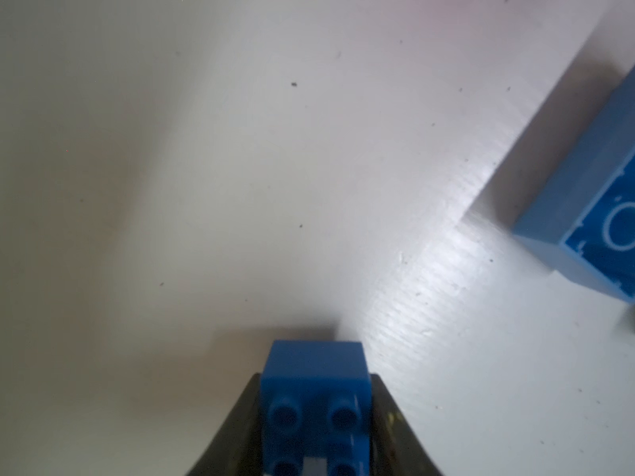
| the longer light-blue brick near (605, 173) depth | 0.074 meters |
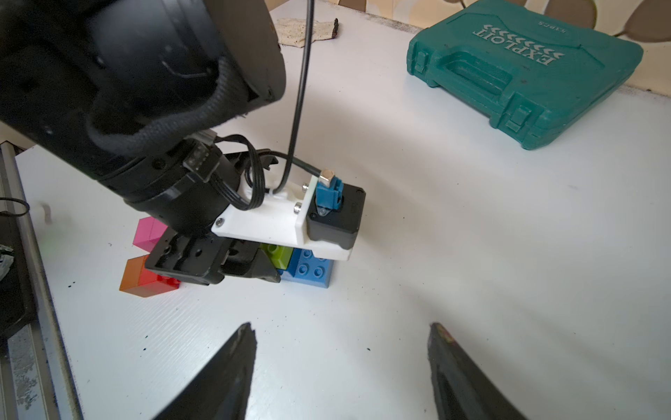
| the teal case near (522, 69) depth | 0.299 meters |
